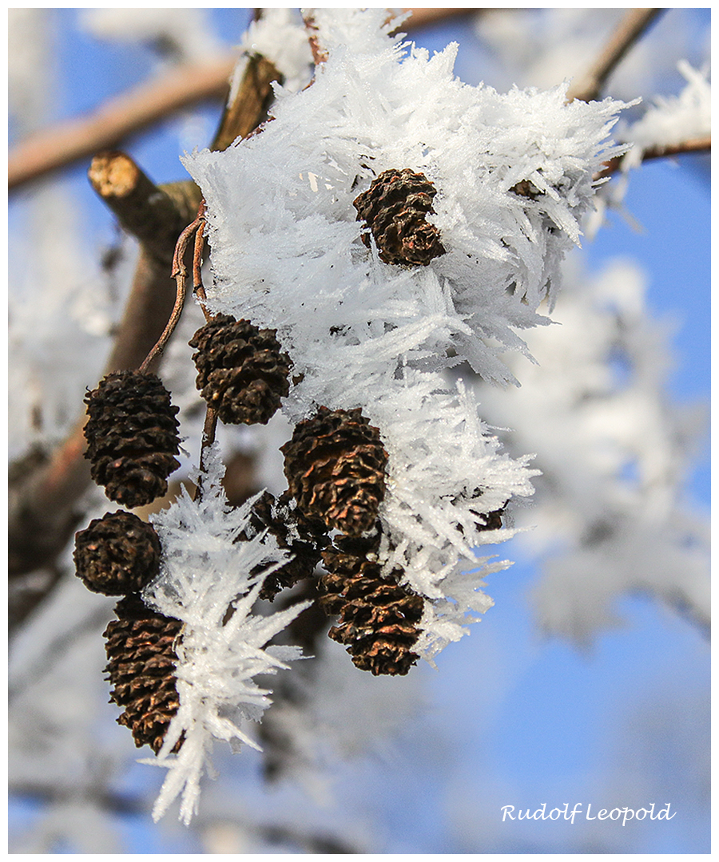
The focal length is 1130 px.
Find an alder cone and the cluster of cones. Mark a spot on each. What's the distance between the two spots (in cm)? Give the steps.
Alder cone: at (143, 670), depth ≈ 11.4 cm
Cluster of cones: at (294, 519), depth ≈ 11.8 cm
Offset in the image plane ≈ 2.1 cm
Depth offset = 11.8 − 11.4 = 0.4 cm
Straight-line distance = √(offset in the image plane² + depth offset²) = √(2.1² + 0.4²) = 2.1 cm
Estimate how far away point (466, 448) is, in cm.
11.5
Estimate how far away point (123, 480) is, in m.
0.114
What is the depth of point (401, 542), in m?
0.114
